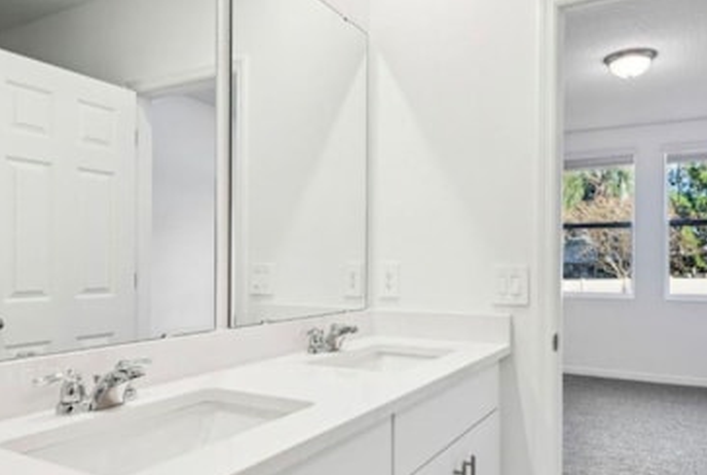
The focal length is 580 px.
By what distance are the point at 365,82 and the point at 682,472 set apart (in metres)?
2.58

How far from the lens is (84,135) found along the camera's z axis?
135 cm

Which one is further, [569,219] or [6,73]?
[569,219]

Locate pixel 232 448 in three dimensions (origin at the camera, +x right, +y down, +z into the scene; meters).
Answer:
(-0.18, 0.32, 0.87)

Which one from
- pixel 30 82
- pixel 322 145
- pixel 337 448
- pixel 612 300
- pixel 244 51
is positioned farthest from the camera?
pixel 612 300

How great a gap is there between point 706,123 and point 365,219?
4203mm

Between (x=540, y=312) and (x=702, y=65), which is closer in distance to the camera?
(x=540, y=312)

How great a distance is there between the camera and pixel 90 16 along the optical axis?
137cm

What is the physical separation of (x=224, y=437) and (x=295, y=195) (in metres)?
0.88

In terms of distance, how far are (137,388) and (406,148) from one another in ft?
4.03

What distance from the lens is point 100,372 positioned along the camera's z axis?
126cm

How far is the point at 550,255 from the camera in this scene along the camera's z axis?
71.2 inches

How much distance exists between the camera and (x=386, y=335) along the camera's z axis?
6.86 ft

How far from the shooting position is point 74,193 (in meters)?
1.31

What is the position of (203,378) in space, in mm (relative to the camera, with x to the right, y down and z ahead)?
(-356, 343, 1414)

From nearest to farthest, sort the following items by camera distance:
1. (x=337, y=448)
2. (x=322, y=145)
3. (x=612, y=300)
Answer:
(x=337, y=448)
(x=322, y=145)
(x=612, y=300)

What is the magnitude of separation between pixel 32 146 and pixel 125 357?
469 millimetres

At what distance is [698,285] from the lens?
5.00 meters

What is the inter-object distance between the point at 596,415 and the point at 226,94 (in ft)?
11.8

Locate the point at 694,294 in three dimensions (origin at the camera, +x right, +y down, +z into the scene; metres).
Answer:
(3.09, 0.52, 5.00)

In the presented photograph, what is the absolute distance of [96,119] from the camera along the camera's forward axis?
137 centimetres

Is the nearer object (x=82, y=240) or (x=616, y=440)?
(x=82, y=240)

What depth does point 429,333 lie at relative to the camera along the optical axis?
2.00 metres
